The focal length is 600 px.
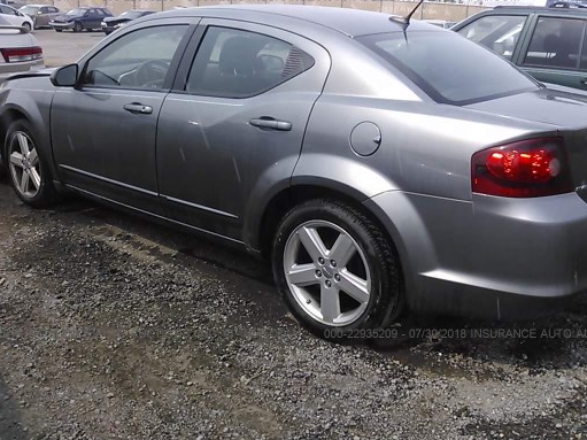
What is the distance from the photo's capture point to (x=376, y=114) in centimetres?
274

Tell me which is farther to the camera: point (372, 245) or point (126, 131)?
point (126, 131)

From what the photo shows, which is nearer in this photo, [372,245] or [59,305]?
[372,245]

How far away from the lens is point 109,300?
3.47 meters

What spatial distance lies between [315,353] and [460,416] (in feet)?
2.50

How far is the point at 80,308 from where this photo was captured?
338 centimetres

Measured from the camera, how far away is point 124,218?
4.73 meters

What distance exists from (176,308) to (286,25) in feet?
5.48

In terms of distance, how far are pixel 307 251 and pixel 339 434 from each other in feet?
3.15

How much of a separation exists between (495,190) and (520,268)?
13.4 inches

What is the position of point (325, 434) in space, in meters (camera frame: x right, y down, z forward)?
(0.13, 0.85, 2.43)

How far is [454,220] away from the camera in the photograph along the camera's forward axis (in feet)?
8.35

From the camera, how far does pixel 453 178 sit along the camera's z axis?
2.51 m

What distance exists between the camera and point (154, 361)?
2909mm

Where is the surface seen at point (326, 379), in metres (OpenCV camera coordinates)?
(0.15, 0.73, 2.78)

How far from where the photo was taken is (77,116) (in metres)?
4.18

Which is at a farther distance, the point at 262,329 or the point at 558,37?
the point at 558,37

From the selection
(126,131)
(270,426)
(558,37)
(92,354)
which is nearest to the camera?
(270,426)

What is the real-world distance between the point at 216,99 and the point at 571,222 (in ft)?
6.43

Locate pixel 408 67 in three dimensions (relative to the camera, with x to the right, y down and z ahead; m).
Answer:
(0.57, -0.76, 2.95)

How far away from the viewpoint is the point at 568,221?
245 centimetres

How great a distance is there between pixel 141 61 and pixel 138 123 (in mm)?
524

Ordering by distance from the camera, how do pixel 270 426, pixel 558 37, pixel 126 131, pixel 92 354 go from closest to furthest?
1. pixel 270 426
2. pixel 92 354
3. pixel 126 131
4. pixel 558 37
